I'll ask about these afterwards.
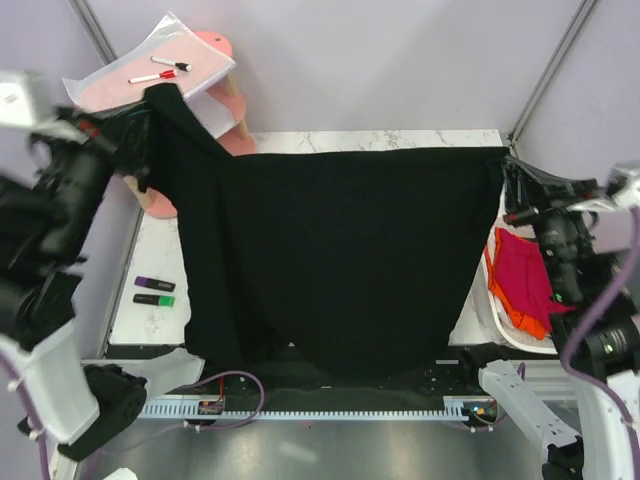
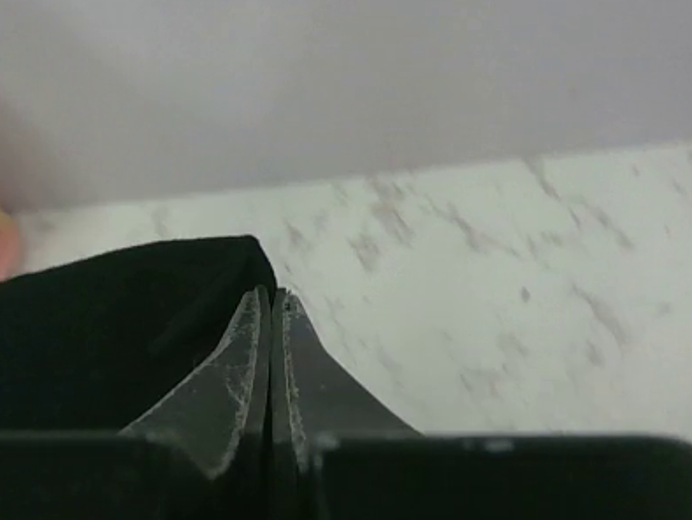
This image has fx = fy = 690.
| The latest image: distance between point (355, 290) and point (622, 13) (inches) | 13.5 |
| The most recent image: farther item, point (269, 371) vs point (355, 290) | point (355, 290) |
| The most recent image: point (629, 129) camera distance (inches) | 27.7 |
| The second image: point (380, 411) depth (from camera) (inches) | 3.4 |
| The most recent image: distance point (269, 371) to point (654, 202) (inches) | 25.6 |
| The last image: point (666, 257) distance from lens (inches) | 24.9 |
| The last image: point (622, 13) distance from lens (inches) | 23.9 |
